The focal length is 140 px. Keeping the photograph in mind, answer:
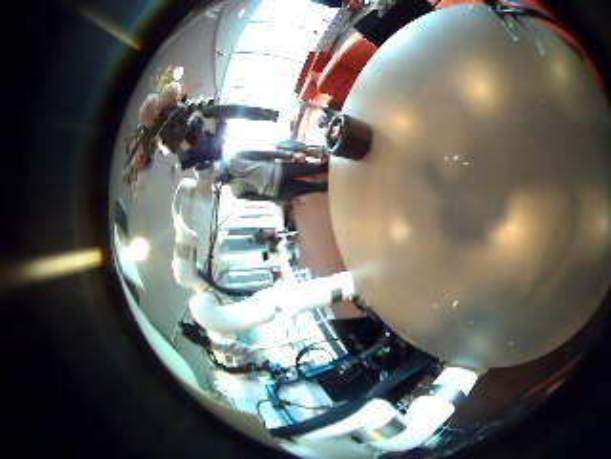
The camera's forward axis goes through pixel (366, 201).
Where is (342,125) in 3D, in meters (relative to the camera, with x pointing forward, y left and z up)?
(0.316, 0.058, 0.184)

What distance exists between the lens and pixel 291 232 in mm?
4597

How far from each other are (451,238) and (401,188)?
0.14 metres

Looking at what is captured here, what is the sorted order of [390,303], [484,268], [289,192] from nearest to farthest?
[484,268] → [390,303] → [289,192]

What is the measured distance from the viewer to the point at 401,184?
29.5cm

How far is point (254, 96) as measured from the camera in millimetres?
2941

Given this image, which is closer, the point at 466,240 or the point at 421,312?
the point at 466,240

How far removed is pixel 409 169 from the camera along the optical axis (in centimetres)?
28.0

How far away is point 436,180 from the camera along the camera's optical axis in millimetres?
236

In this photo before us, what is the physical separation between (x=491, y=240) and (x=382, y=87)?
436 millimetres

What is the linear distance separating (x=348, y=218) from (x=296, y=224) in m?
4.82

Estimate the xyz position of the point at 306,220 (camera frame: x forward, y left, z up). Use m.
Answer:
(3.647, 1.625, -0.503)

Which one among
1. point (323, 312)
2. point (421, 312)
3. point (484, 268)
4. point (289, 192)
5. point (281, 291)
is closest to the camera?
point (484, 268)

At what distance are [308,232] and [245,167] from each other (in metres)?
2.77

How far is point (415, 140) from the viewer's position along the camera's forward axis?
0.876ft

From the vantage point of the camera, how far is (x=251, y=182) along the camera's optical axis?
106.4 cm

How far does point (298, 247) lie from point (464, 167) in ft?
17.60

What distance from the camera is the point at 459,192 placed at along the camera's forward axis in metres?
0.20

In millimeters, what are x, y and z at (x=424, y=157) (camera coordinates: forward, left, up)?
(252, -109, 83)

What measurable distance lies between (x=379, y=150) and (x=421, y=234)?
224mm

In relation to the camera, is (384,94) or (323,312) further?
(323,312)

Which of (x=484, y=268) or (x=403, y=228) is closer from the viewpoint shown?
(x=484, y=268)

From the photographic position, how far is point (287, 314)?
1.106ft
